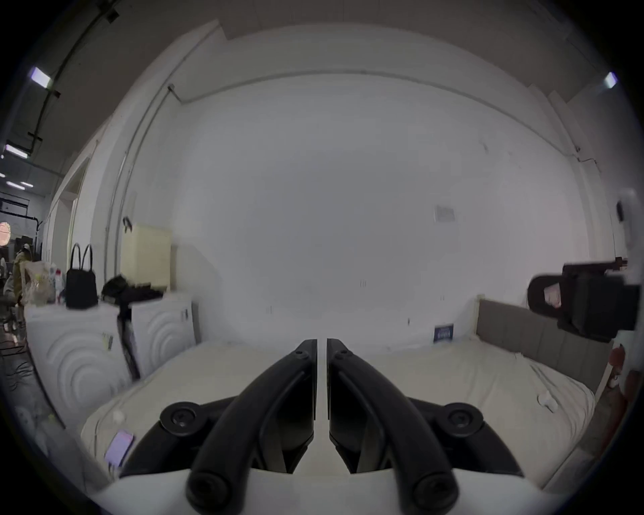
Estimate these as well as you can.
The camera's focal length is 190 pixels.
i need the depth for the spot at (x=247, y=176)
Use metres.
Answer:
The z-distance from the camera to the spot at (x=247, y=176) is 1.36 m.
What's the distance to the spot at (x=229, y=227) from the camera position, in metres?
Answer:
The camera's distance to the spot at (x=229, y=227) comes out to 1.34 m.
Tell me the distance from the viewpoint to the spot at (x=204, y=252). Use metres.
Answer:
The z-distance from the camera to the spot at (x=204, y=252) is 1.34 m.
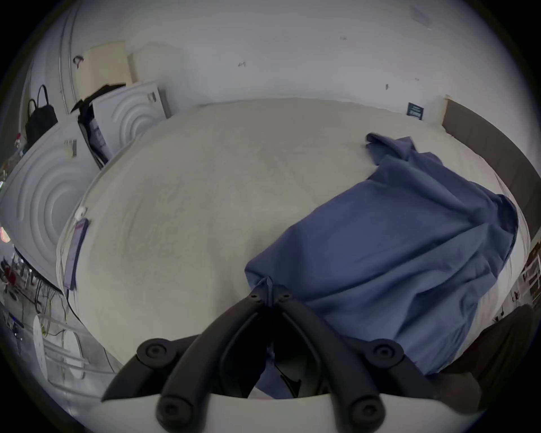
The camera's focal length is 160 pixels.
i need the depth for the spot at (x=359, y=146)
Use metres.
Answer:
The z-distance from the camera to the spot at (x=359, y=146) is 0.28 m.
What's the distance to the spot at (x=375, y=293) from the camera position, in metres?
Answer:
The camera's distance to the spot at (x=375, y=293) comes out to 0.11 m.
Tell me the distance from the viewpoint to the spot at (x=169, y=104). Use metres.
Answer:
The z-distance from the camera to the spot at (x=169, y=104) is 0.89 m.
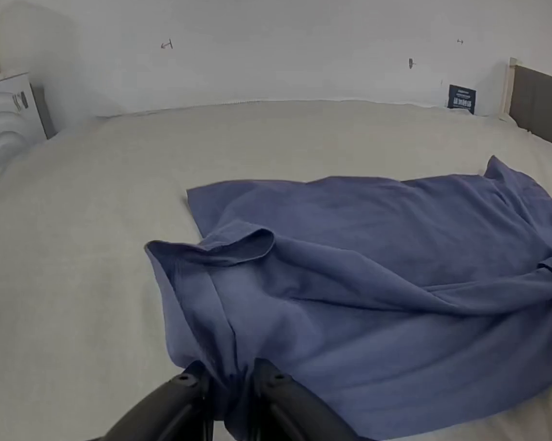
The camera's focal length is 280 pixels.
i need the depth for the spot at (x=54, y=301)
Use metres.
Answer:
The z-distance from the camera to the spot at (x=54, y=301) is 0.20 m.
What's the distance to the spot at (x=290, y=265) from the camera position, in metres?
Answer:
The camera's distance to the spot at (x=290, y=265) comes out to 0.20 m.
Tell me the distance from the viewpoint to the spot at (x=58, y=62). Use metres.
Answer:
The z-distance from the camera to the spot at (x=58, y=62) is 0.82 m.
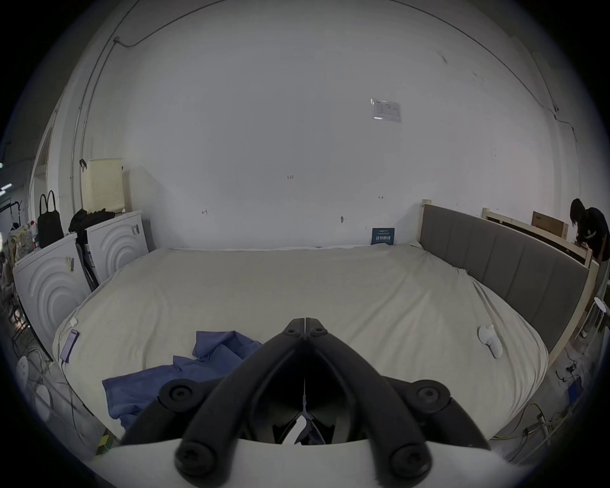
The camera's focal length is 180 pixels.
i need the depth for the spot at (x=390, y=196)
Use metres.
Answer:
The z-distance from the camera to the spot at (x=390, y=196) is 1.15 m.
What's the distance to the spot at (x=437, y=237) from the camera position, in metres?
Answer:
The camera's distance to the spot at (x=437, y=237) comes out to 0.92 m.
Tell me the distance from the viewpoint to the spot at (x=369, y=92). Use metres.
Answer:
The z-distance from the camera to the spot at (x=369, y=92) is 0.92 m.
